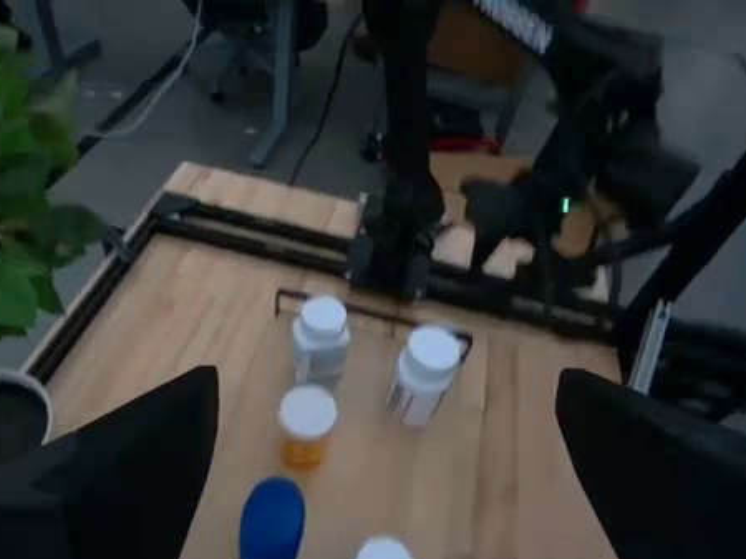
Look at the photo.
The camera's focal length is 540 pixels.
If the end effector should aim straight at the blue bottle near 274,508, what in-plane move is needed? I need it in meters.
0.059 m to the left, 0.182 m down.
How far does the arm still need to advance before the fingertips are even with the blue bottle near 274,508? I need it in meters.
~0.178 m.
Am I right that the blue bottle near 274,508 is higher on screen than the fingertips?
No.
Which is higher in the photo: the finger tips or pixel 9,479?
The finger tips.
